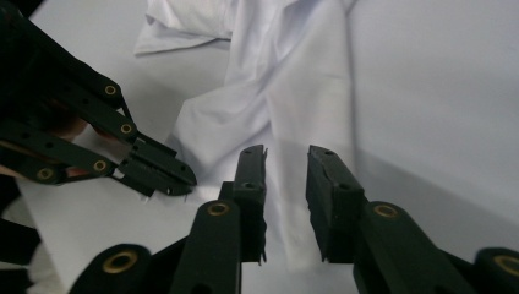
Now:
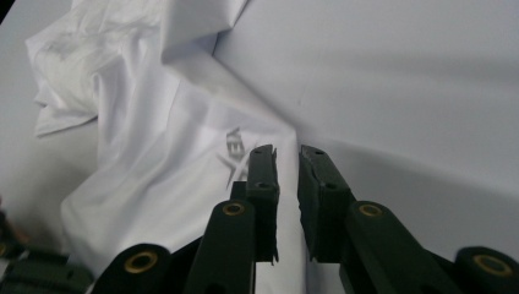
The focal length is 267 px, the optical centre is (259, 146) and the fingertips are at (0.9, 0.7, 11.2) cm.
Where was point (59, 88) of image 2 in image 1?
[179, 3]
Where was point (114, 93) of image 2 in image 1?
[250, 15]
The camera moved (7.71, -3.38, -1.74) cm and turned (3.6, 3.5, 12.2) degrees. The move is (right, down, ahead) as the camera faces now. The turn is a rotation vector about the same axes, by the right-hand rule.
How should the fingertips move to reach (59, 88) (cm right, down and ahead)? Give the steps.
Same point in image 1: (179, 3)
Lens distortion: small
Corrected for the turn = (179, 3) rotated by (-3.6, -3.5, -12.2) degrees = (137, 42)
Shift in x = 137 − 59 = 78 px
Pixels from centre = 137 − 259 = -122 px
Depth = (focal length × move right − pixels from centre × move ahead) ÷ shift = (267 × 7.71 − (-122) × (-1.74)) ÷ 78 = (2058.57 − 212.28) ÷ 78 = 1846.29 ÷ 78 = 23.7 cm
Right of the camera ≈ -17.9 cm
Down from the camera ≈ -5.2 cm
Offset = (right, down, depth) − fingertips = (-17.9, -5.2, 23.7) − (0.9, 0.7, 11.2) = (-18.8, -5.9, 12.5) cm
If I closed now, would that point be between the fingertips? no
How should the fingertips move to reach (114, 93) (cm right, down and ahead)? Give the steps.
Same point in image 1: (250, 15)
Lens distortion: small
Corrected for the turn = (250, 15) rotated by (-3.6, -3.5, -12.2) degrees = (209, 41)
Shift in x = 209 − 114 = 95 px
Pixels from centre = 209 − 259 = -50 px
Depth = (focal length × move right − pixels from centre × move ahead) ÷ shift = (267 × 7.71 − (-50) × (-1.74)) ÷ 95 = (2058.57 − 87) ÷ 95 = 1971.57 ÷ 95 = 20.8 cm
Right of the camera = (x − centre x) × depth ÷ focal length = (114 − 259) × 20.8 ÷ 267 = -11.3 cm
Down from the camera = (y − centre y) × depth ÷ focal length = (93 − 146) × 20.8 ÷ 267 = -4.1 cm
Offset = (right, down, depth) − fingertips = (-11.3, -4.1, 20.8) − (0.9, 0.7, 11.2) = (-12.2, -4.8, 9.6) cm
If I closed now, would that point be between the fingertips? no
